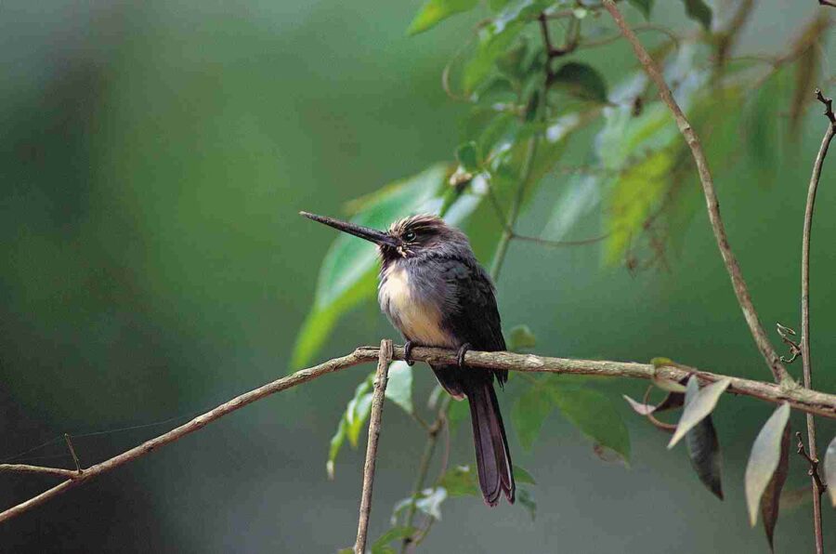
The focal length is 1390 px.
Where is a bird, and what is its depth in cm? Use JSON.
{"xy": [448, 321], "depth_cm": 66.6}
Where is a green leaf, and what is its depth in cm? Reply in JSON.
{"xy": [361, 255], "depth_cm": 71.3}
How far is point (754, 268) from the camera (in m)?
0.87
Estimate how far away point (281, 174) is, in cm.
93.6
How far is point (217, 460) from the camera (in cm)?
87.0
